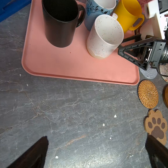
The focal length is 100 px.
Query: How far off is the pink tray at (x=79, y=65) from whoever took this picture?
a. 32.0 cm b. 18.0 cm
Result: a. 32.0 cm
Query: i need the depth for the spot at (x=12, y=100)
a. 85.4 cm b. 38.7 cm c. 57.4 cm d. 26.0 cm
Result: d. 26.0 cm
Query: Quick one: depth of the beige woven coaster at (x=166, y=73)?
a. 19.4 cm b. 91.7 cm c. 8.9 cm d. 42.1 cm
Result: d. 42.1 cm
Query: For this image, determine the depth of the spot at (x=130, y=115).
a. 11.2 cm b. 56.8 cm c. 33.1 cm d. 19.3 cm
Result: c. 33.1 cm
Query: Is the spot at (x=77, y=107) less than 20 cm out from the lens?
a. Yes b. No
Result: b. No
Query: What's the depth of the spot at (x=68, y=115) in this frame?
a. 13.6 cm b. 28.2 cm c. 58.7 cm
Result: b. 28.2 cm
